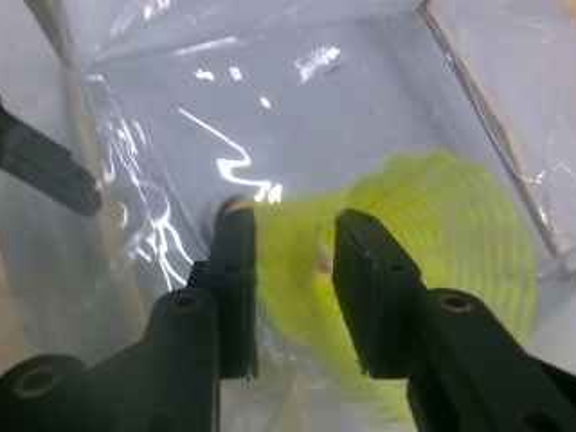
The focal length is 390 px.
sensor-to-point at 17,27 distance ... 8.9 in
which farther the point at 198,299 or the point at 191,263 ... the point at 191,263
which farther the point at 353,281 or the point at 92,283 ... the point at 92,283
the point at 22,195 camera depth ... 7.8 in
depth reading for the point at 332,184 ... 9.0 in
